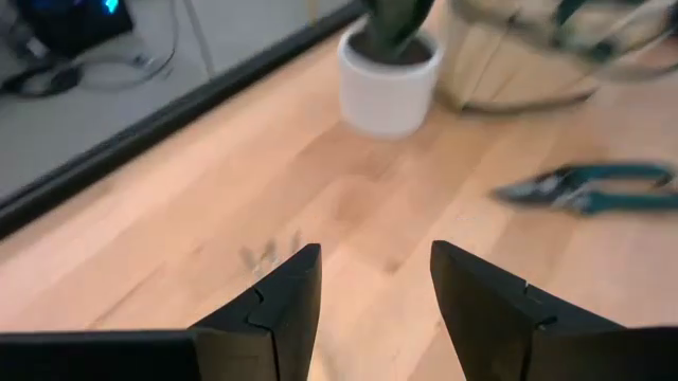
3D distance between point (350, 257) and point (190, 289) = 116 millimeters.
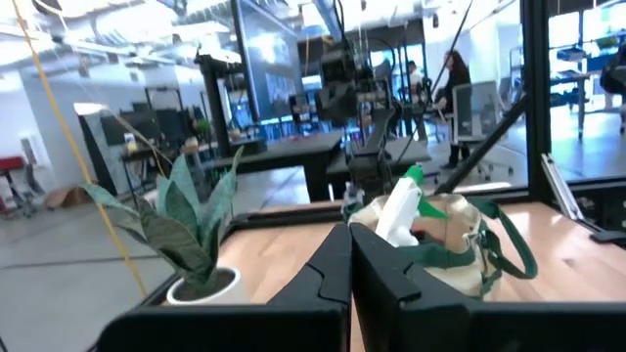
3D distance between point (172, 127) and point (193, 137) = 346 millimeters.
